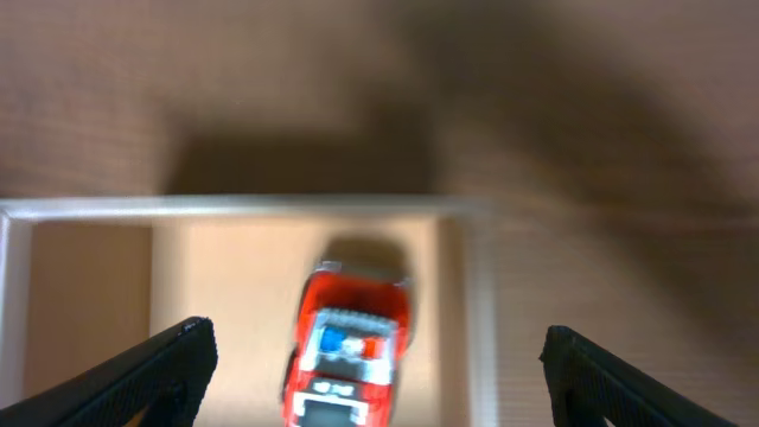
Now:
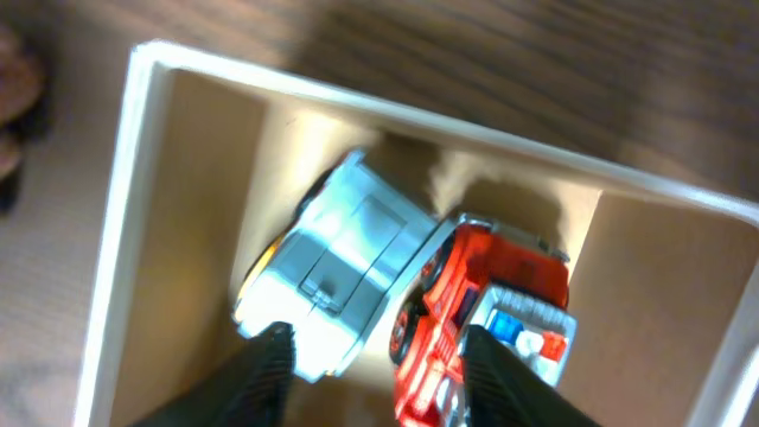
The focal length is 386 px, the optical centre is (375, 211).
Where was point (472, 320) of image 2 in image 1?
[312, 345]
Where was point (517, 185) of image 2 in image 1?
[364, 234]
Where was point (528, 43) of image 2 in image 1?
[338, 130]
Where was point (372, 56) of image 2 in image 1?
[227, 171]
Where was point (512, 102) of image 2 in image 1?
[341, 174]
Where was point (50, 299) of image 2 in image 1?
out of view
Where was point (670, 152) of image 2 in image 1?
[471, 176]
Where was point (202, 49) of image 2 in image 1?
[96, 201]
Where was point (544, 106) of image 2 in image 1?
[365, 170]
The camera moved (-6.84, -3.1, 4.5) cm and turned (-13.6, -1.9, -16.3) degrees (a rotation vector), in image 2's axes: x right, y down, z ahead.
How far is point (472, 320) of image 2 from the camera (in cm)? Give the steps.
Same point in image 1: (312, 345)
Lens distortion: small
Corrected for the turn = (312, 345) rotated by (13.6, 1.9, 16.3) degrees = (307, 229)
Parallax in x = 307 - 472 = -165 px
Pixels from centre = 307 - 375 = -68 px
Depth = (focal length * move right - pixels from centre * move ahead) / parallax = (386 * (-6.84) - (-68) * 4.5) / (-165) = (-2640.24 - (-306)) / (-165) = -2334.24 / (-165) = 14.1 cm
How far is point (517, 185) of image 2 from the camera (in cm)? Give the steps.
Same point in image 1: (364, 234)
Lens distortion: small
Corrected for the turn = (364, 234) rotated by (13.6, 1.9, 16.3) degrees = (384, 141)
Parallax in x = 384 - 517 = -133 px
Pixels from centre = 384 - 375 = 9 px
Depth = (focal length * move right - pixels from centre * move ahead) / parallax = (386 * (-6.84) - 9 * 4.5) / (-133) = (-2640.24 - 40.5) / (-133) = -2680.74 / (-133) = 20.2 cm
